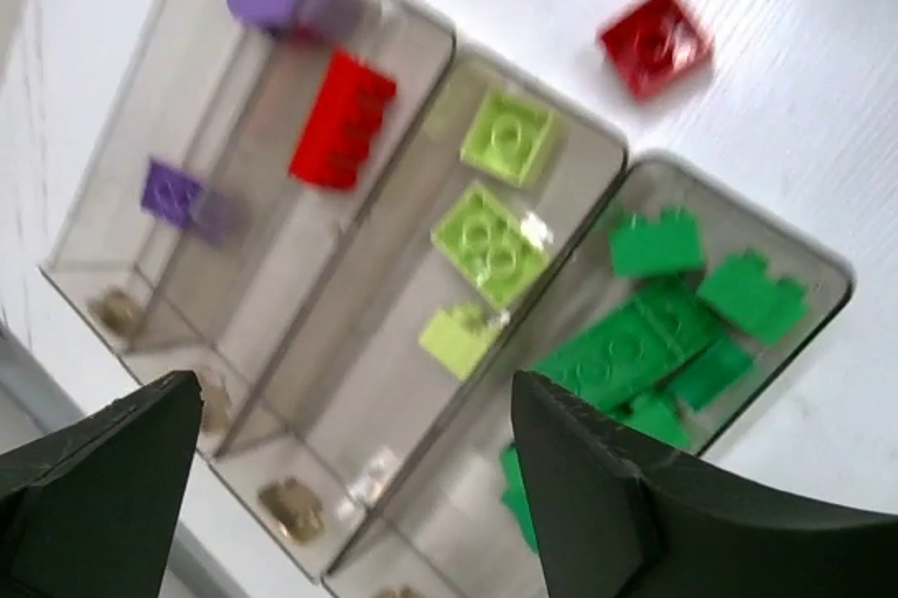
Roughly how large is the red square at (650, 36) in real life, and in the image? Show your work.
Real size ≈ 3.3 cm
Endpoints: (631, 8), (678, 78)
Size in pixels = √((678 - 631)² + (78 - 8)²) = 84 px
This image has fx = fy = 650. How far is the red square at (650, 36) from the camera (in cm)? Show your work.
Distance = focal length · real size / size in pixels = 650 · 3.3 / 84 = 25.5 cm
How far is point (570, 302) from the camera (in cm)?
28.8
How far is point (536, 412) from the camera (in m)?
0.128
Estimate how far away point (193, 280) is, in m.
0.400
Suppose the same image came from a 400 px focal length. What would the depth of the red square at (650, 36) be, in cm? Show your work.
Distance = focal length · real size / size in pixels = 400 · 3.3 / 84 = 15.7 cm
